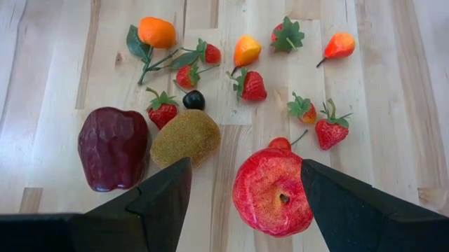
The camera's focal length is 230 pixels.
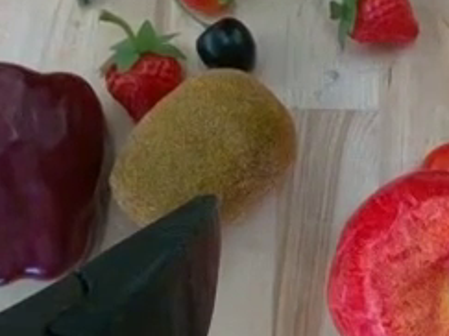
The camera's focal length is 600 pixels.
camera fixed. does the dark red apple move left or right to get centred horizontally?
Right
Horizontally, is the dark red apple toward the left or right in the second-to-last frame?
Left
